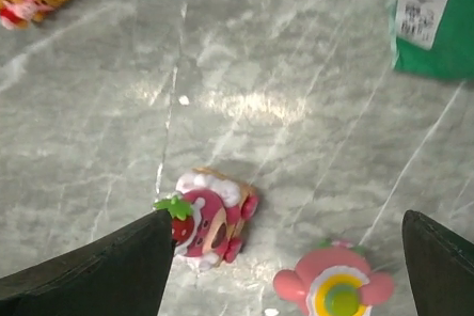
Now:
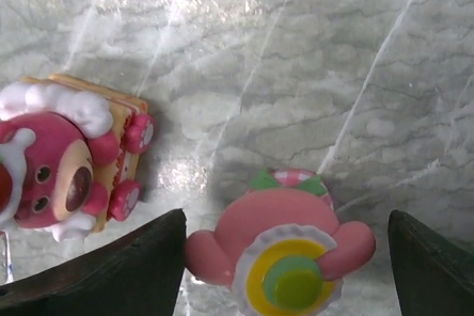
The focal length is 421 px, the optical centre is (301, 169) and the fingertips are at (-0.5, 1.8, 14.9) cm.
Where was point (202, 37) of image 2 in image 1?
[294, 153]
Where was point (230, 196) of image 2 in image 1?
[299, 255]
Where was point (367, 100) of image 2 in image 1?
[394, 200]
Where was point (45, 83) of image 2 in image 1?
[205, 173]
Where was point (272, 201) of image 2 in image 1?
[332, 253]
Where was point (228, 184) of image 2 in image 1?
[299, 246]
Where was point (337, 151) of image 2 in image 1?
[373, 231]
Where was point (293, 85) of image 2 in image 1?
[347, 187]
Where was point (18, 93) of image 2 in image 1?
[191, 177]
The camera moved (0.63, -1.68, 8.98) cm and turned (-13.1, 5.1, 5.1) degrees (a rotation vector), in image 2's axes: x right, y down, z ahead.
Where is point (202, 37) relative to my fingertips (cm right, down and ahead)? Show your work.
Same point in image 1: (294, 153)
Lens distortion: small
Without the rotation = (294, 153) rotated by (13.1, -5.1, -5.1) degrees = (249, 56)
Parallax in x = 249 - 202 = 47 px
Pixels from centre = 249 - 301 = -52 px
Depth = (focal length × move right - pixels from centre × move ahead) / parallax = (421 × 0.63 - (-52) × 8.98) / 47 = (265.23 - (-466.96)) / 47 = 732.19 / 47 = 15.6 cm
Right of the camera = (x - centre x) × depth / focal length = (202 - 301) × 15.6 / 421 = -3.7 cm
Down from the camera = (y - centre y) × depth / focal length = (37 - 169) × 15.6 / 421 = -4.9 cm
Offset = (right, down, depth) - fingertips = (-3.7, -4.9, 15.6) - (-0.5, 1.8, 14.9) = (-3.2, -6.7, 0.7) cm
If I closed now, would that point be between the fingertips? no
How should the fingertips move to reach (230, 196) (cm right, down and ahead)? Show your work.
Same point in image 1: (299, 255)
Lens distortion: small
Without the rotation = (299, 255) rotated by (13.1, -5.1, -5.1) degrees = (265, 159)
Parallax in y = 159 - 196 = -37 px
Pixels from centre = 159 - 169 = -10 px
Depth = (focal length × move down - pixels from centre × move ahead) / parallax = (421 × (-1.68) - (-10) × 8.98) / (-37) = (-707.28 - (-89.8)) / (-37) = -617.48 / (-37) = 16.7 cm
Right of the camera = (x - centre x) × depth / focal length = (230 - 301) × 16.7 / 421 = -2.8 cm
Down from the camera = (y - centre y) × depth / focal length = (196 - 169) × 16.7 / 421 = 1.1 cm
Offset = (right, down, depth) - fingertips = (-2.8, 1.1, 16.7) - (-0.5, 1.8, 14.9) = (-2.3, -0.7, 1.8) cm
If I closed now, would that point be between the fingertips? no
